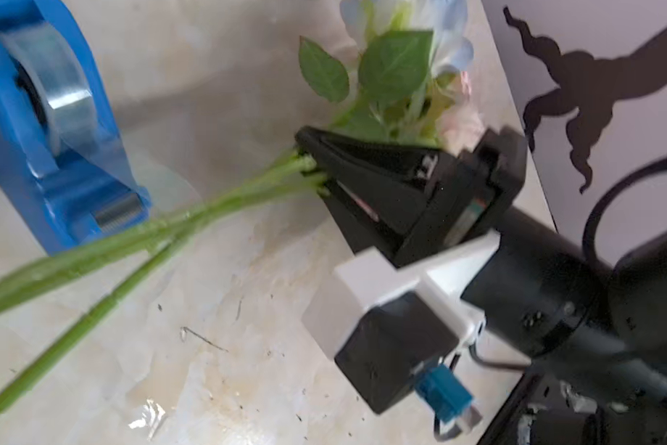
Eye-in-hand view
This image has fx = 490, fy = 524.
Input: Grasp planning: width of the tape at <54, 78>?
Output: 24 millimetres
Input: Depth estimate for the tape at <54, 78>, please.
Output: 202 millimetres
